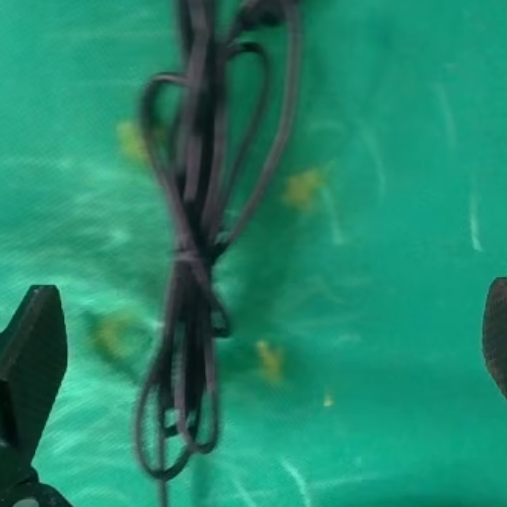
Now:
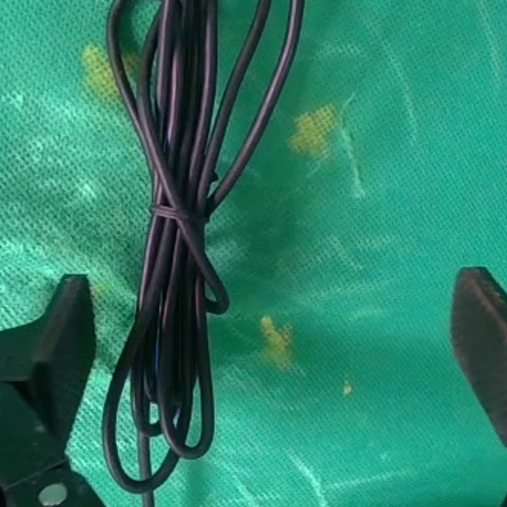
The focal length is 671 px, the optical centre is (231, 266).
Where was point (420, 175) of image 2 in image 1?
[389, 226]
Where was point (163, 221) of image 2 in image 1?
[180, 261]
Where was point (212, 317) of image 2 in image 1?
[218, 341]
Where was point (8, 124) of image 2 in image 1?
[57, 183]
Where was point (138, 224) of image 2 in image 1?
[160, 263]
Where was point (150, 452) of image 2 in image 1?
[165, 451]
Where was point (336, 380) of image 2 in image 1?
[319, 395]
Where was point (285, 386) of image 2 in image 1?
[277, 399]
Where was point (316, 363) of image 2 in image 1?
[302, 380]
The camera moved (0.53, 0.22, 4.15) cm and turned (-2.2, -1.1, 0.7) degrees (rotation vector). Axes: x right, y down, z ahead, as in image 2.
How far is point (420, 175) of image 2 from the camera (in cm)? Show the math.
Same point in image 1: (389, 226)
Lens distortion: small
Without the rotation = (389, 226) rotated by (2.2, 1.1, -0.7) degrees = (403, 198)
Shift in y = 198 - 175 = 23 px
Pixels from centre = 198 - 266 = -68 px
Depth = (focal length * move down - pixels from centre * move ahead) / shift = (671 * 0.22 - (-68) * 4.15) / 23 = (147.62 - (-282.2)) / 23 = 429.82 / 23 = 18.7 cm
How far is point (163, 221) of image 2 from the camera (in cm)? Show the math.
Same point in image 1: (180, 261)
Lens distortion: small
Without the rotation = (180, 261) rotated by (2.2, 1.1, -0.7) degrees = (193, 236)
Shift in x = 193 - 163 = 30 px
Pixels from centre = 193 - 231 = -38 px
Depth = (focal length * move right - pixels from centre * move ahead) / shift = (671 * 0.53 - (-38) * 4.15) / 30 = (355.63 - (-157.7)) / 30 = 513.33 / 30 = 17.1 cm
